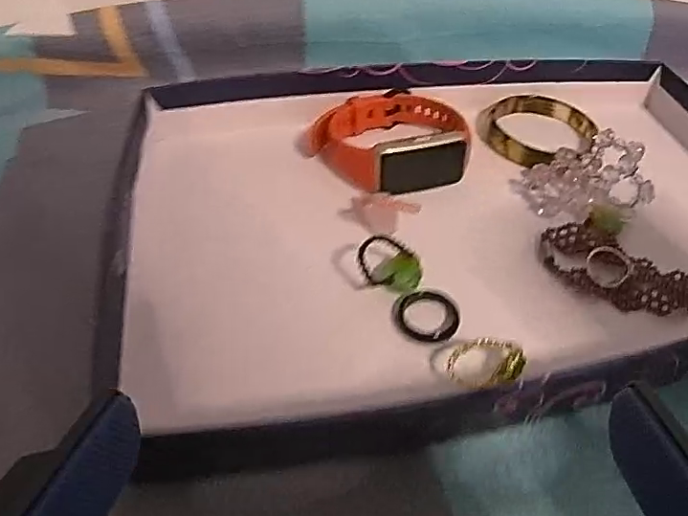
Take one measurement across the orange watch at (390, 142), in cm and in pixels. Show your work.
Real size ≈ 7.5 cm
Edge pixels: (305, 142), (469, 142)
Size in the image = 469 − 305 = 164 px
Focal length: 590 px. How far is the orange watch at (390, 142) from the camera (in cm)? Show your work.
Depth = focal length × real size ÷ size in the image = 590 × 7.5 ÷ 164 = 27.0 cm
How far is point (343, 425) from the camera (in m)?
0.15
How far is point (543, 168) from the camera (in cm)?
26.4
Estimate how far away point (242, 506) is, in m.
0.15
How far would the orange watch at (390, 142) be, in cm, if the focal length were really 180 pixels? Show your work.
Depth = focal length × real size ÷ size in the image = 180 × 7.5 ÷ 164 = 8.2 cm
